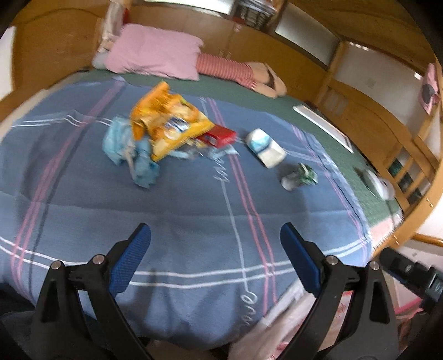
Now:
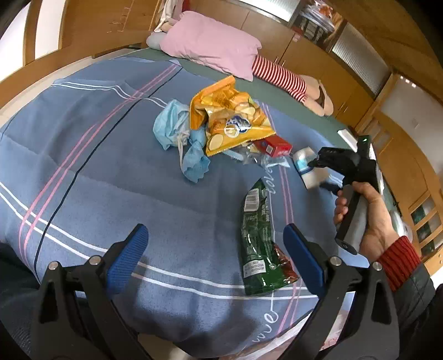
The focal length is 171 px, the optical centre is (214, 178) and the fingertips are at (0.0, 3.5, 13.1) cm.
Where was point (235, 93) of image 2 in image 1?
[168, 97]
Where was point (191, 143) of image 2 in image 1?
[139, 153]
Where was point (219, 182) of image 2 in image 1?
[170, 183]
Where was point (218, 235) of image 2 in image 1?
[175, 230]
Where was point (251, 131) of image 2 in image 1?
[191, 129]
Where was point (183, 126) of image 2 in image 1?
[129, 139]
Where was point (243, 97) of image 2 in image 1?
[176, 99]
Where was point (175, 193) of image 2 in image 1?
[131, 201]
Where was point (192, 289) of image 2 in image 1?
[163, 283]
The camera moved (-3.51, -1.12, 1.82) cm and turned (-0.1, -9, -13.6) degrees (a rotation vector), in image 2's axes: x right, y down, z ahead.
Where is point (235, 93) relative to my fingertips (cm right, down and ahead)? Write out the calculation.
Same point in image 1: (168, 97)
Lens distortion: too large to triangulate
Depth ≈ 24.6 cm
Right of the camera ≈ 3.3 cm
Down from the camera ≈ -13.5 cm
From the fingertips = (right, down, depth) − fingertips = (3.3, -13.5, 24.6) − (0.0, 3.5, 13.1) = (3.3, -17.0, 11.5) cm
Between the fingers? no
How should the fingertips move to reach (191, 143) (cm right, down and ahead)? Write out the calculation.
Same point in image 1: (139, 153)
Lens distortion: too large to triangulate
Depth ≈ 26.3 cm
Right of the camera = (x − centre x) × depth ÷ focal length = (191 − 214) × 26.3 ÷ 171 = -3.5 cm
Down from the camera = (y − centre y) × depth ÷ focal length = (143 − 178) × 26.3 ÷ 171 = -5.4 cm
From the fingertips = (right, down, depth) − fingertips = (-3.5, -5.4, 26.3) − (0.0, 3.5, 13.1) = (-3.5, -8.9, 13.2) cm
Between the fingers? no
